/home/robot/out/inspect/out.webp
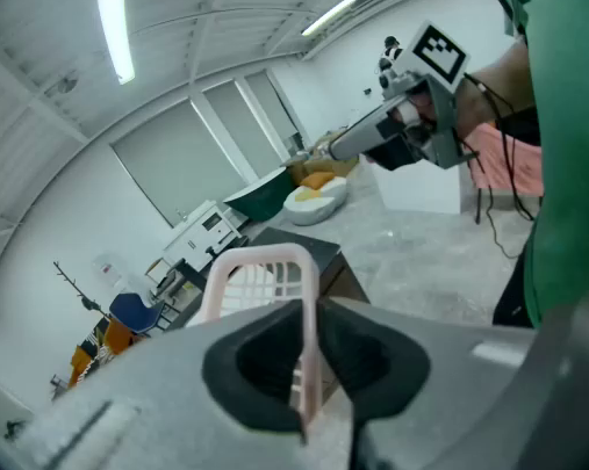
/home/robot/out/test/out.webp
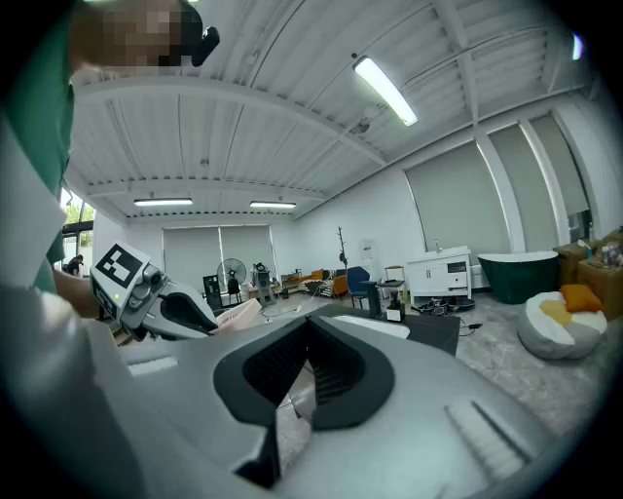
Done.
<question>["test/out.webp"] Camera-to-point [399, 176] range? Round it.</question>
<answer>Looks like 2.6 metres.</answer>
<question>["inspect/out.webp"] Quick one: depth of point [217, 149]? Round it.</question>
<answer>2.8 metres, roughly.</answer>
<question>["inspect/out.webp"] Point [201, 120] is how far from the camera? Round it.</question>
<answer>It's roughly 2.5 metres from the lens.</answer>
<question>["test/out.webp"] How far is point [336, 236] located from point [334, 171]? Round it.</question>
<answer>It comes to 1.8 metres.</answer>
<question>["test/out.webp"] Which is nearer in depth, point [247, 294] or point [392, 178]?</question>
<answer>Point [392, 178] is in front.</answer>
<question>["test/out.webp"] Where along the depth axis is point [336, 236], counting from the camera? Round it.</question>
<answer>Close to 4.1 metres.</answer>
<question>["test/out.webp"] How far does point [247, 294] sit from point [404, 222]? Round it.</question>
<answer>That's roughly 4.6 metres.</answer>
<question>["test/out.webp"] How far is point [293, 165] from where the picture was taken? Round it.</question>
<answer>2.6 metres, roughly.</answer>
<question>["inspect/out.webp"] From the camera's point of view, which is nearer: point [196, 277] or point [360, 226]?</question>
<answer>Pretty sure it's point [196, 277].</answer>
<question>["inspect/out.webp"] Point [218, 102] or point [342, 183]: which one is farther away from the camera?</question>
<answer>The farther one is point [218, 102].</answer>
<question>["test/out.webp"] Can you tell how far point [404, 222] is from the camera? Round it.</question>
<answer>Depth: 2.6 metres.</answer>
